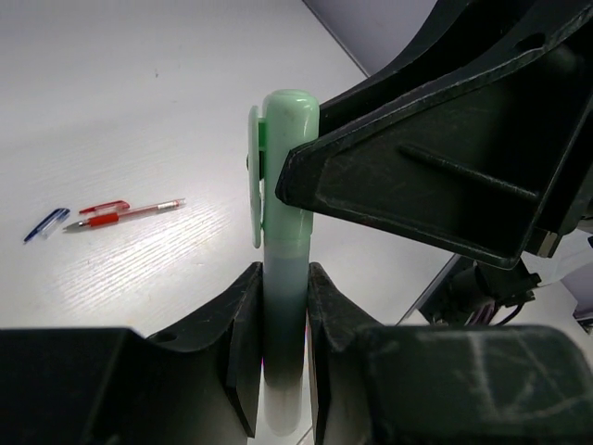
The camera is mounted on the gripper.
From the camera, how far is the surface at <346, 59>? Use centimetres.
I'd say 79.4 centimetres.
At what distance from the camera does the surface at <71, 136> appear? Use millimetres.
Approximately 427 millimetres.
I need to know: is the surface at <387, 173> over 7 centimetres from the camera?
yes
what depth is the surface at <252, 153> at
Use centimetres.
10.4 centimetres from the camera.
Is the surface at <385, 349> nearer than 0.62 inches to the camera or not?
no
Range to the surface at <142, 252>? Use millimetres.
It's about 405 millimetres away.
